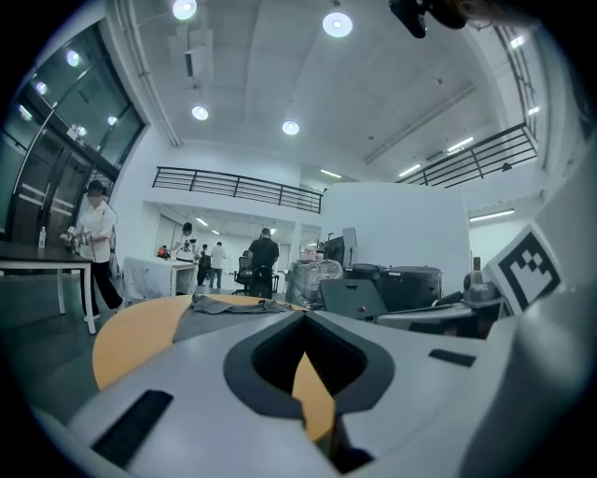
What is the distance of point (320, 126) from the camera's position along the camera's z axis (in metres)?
4.418

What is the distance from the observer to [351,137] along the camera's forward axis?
4751 millimetres

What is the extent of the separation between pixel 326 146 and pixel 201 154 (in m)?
4.924

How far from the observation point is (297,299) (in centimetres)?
145.2

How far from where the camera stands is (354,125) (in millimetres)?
4162

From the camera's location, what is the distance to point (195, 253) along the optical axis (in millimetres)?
2670

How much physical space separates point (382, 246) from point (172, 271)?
350.8 cm

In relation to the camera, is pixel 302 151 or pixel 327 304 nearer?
pixel 327 304

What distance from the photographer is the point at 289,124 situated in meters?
3.592

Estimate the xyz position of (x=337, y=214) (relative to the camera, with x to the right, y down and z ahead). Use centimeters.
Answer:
(105.5, -75.4, 400.0)

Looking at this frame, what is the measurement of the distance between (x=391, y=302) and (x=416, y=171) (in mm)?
7302

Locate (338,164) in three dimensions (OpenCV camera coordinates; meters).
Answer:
(1.621, -3.294, 5.624)

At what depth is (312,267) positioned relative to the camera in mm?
1463

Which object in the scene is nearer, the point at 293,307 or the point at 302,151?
the point at 293,307

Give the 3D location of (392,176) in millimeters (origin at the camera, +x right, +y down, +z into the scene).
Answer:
(4977, -3454, 6537)

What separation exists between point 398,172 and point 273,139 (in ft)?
20.829

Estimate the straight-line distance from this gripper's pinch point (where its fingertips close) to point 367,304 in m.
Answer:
1.024

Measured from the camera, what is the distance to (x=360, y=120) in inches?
154.31

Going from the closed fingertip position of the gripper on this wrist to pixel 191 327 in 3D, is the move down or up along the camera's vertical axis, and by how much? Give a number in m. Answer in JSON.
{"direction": "down", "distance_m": 0.276}

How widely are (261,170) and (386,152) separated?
5.368 meters

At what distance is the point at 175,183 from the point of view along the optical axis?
11.798 ft

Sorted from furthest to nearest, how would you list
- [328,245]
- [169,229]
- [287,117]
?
[169,229], [287,117], [328,245]

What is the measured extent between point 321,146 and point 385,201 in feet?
14.427

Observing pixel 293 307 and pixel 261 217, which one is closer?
pixel 293 307

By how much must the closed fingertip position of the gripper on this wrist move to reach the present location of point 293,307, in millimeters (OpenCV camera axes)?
(-59, 398, 776)

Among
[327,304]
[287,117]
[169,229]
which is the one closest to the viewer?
[327,304]

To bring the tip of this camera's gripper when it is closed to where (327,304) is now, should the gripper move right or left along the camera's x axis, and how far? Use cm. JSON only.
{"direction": "right", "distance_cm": 16.7}
